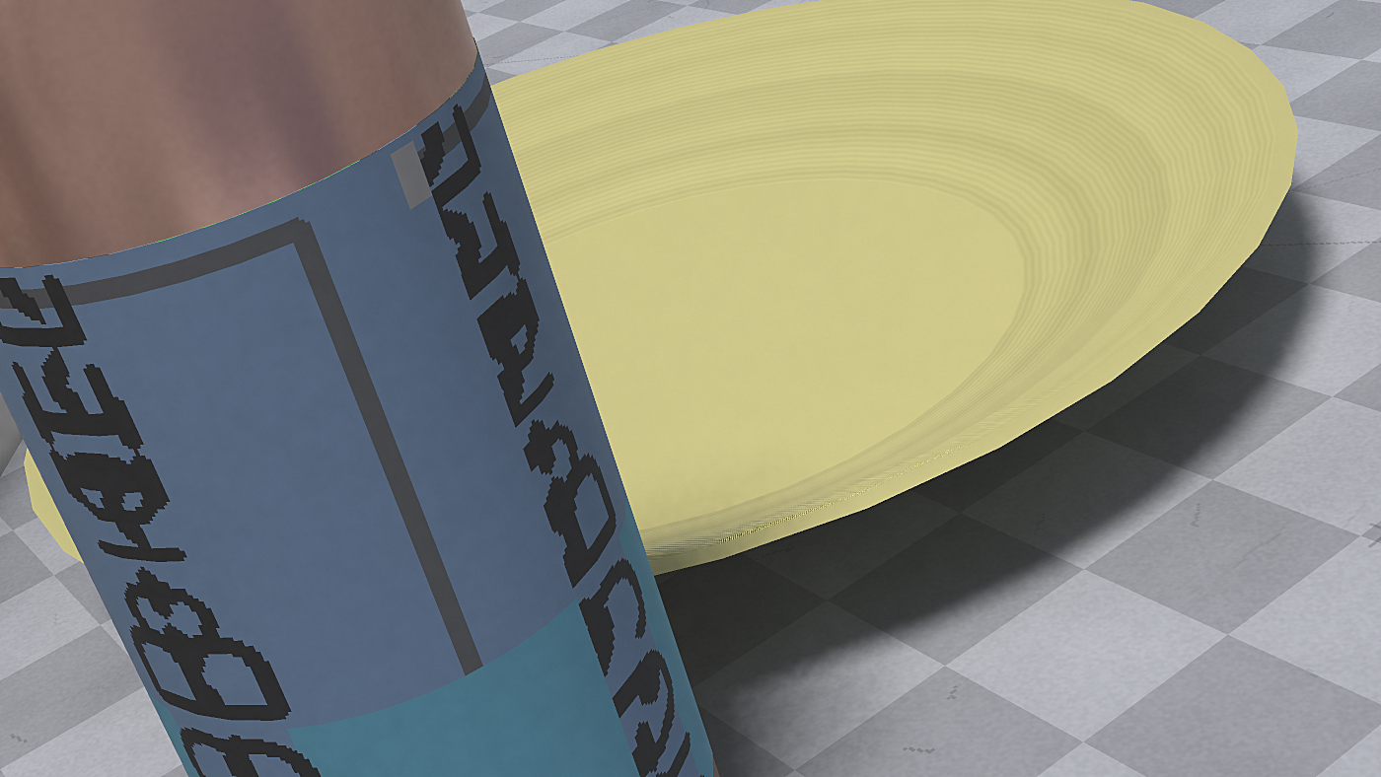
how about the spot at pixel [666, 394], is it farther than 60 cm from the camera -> no
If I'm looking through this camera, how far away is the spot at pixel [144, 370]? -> 15.8 cm
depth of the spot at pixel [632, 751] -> 18.9 cm
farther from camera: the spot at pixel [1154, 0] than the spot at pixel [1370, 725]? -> yes
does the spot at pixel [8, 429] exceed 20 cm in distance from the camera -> yes
